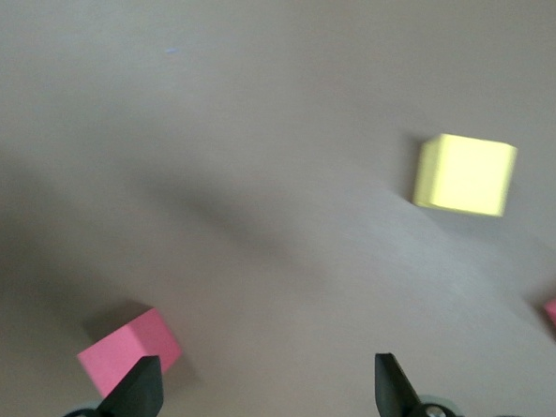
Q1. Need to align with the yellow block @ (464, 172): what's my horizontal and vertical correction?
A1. 0.162 metres to the right / 0.088 metres up

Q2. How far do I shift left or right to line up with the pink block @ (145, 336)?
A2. 0.132 metres to the left

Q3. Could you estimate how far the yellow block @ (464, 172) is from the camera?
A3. 0.315 metres

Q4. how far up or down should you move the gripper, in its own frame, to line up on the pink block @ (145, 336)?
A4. 0.071 metres down

